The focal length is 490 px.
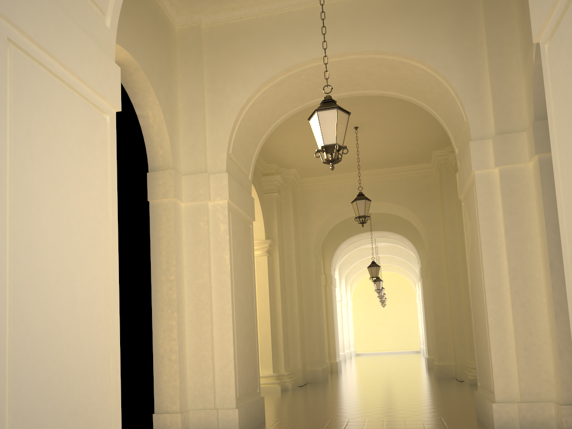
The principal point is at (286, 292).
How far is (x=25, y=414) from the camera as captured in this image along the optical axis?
3.15 m

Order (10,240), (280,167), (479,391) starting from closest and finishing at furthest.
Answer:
(10,240) → (479,391) → (280,167)

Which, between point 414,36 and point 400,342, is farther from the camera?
point 400,342

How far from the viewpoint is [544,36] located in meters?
3.64

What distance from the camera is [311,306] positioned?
15715 mm

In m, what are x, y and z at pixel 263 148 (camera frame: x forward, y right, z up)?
(13.27, -0.61, 3.91)

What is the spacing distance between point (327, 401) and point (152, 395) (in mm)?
4732

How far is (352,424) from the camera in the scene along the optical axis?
7755 millimetres

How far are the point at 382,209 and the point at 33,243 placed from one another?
1424 cm

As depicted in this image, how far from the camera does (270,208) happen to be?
14430 mm

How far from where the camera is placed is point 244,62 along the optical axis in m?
7.65

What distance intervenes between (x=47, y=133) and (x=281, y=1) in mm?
5426

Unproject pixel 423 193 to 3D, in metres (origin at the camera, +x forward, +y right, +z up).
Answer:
(15.25, 4.29, 3.09)

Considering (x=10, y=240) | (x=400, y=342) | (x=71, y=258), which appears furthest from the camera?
(x=400, y=342)

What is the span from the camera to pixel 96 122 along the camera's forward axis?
419 cm

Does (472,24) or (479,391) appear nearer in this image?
(472,24)

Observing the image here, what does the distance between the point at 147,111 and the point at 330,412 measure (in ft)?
19.7

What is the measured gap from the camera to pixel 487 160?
671cm

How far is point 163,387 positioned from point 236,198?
3.17 meters

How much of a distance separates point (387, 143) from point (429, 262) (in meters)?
4.00

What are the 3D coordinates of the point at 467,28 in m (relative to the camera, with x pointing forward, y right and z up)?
(6.96, 2.59, 3.76)

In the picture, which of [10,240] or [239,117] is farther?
[239,117]

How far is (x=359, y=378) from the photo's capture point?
53.5ft
